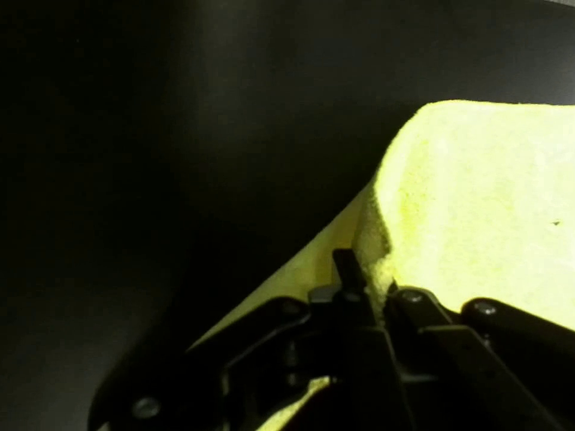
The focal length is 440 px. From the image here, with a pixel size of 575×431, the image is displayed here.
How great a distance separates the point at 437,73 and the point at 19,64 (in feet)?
0.752

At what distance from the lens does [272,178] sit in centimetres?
25.0

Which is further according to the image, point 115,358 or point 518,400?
point 115,358

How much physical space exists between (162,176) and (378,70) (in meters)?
0.139

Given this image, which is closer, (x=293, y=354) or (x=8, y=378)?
(x=293, y=354)

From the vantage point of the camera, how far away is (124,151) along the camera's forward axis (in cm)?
22.5

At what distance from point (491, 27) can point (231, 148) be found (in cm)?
18.3

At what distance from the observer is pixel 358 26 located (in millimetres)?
254

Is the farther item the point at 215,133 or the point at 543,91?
the point at 543,91

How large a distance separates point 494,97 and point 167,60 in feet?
0.668

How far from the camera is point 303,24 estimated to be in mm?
243

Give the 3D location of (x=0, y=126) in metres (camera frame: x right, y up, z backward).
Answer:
(-0.137, 0.043, -0.206)

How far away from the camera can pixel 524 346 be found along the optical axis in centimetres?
11.0

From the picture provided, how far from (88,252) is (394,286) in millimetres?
160

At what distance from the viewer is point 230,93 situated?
23.7 centimetres

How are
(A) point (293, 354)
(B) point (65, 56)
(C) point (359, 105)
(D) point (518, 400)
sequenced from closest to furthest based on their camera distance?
(D) point (518, 400) < (A) point (293, 354) < (B) point (65, 56) < (C) point (359, 105)

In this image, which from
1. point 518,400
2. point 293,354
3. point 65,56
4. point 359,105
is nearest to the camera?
point 518,400

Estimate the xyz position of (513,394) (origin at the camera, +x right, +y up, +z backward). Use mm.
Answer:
(41, -33, -81)

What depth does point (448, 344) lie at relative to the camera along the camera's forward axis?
0.323 feet

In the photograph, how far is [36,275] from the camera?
0.716 feet

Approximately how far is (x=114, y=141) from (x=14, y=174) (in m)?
0.049

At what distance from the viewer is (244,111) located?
0.789ft

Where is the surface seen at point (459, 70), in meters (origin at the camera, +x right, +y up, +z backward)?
(0.107, 0.090, -0.277)
